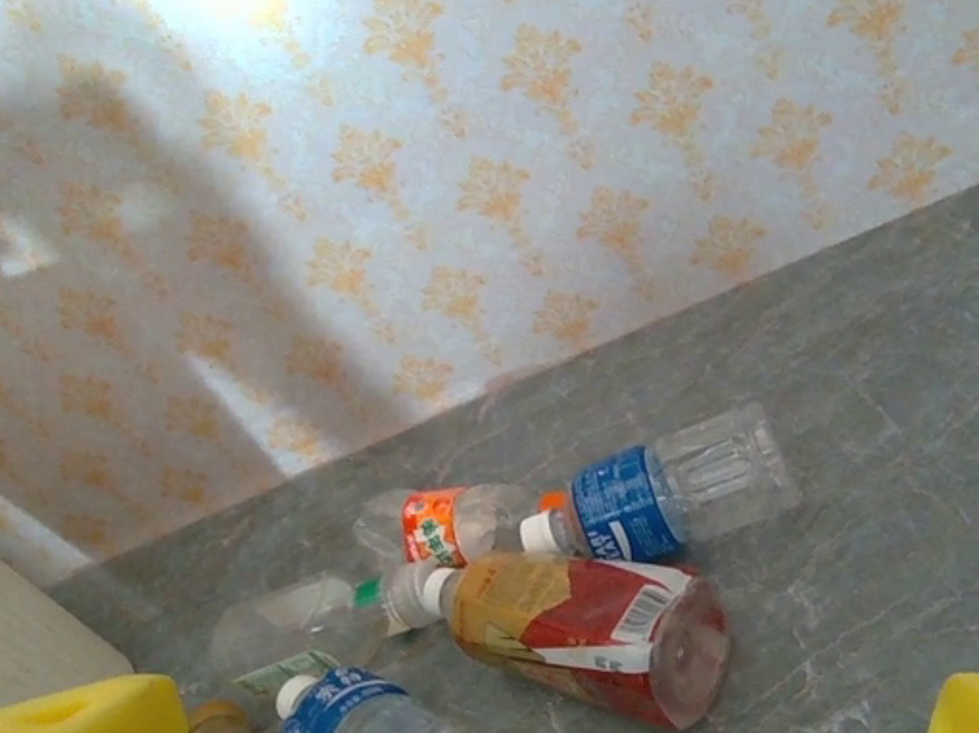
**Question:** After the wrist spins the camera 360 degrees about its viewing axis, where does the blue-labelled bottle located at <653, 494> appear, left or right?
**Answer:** right

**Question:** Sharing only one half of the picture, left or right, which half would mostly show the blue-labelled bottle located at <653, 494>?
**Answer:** right

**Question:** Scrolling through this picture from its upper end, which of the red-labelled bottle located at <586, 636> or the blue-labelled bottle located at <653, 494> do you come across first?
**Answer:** the blue-labelled bottle

